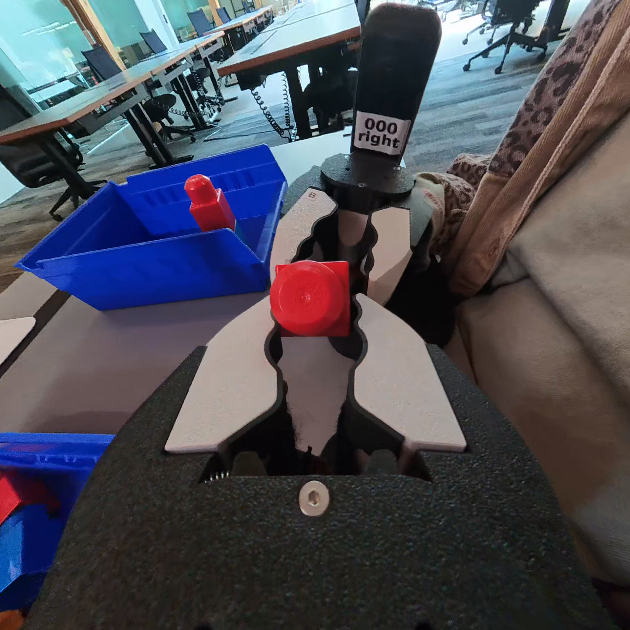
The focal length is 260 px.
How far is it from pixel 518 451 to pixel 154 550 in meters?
0.076

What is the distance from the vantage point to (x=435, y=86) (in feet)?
8.785

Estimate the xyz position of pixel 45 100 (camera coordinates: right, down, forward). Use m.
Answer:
(-4.020, -3.201, 3.946)

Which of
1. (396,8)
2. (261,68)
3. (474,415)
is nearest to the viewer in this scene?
(474,415)

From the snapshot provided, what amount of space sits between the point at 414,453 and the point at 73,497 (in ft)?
1.013

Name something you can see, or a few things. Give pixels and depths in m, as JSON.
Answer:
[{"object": "pale bench", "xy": [136, 347], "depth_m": 0.327}, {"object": "blue bin", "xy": [153, 272], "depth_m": 0.312}, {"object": "red block", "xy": [312, 300], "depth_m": 0.091}]

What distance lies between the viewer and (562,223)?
0.550 feet

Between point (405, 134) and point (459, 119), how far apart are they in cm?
262.4

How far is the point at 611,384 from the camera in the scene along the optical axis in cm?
14.6

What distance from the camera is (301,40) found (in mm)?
1340

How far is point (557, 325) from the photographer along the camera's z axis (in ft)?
0.585

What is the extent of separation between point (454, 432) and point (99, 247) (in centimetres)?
51.4

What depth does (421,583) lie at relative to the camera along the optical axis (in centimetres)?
4.0

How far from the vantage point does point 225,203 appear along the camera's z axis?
286 millimetres

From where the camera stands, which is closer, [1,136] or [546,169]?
[546,169]

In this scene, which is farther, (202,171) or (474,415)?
(202,171)

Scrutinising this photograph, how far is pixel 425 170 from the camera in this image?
1762 mm

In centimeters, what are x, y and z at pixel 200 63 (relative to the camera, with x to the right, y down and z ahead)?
(-160.7, -353.9, 371.4)
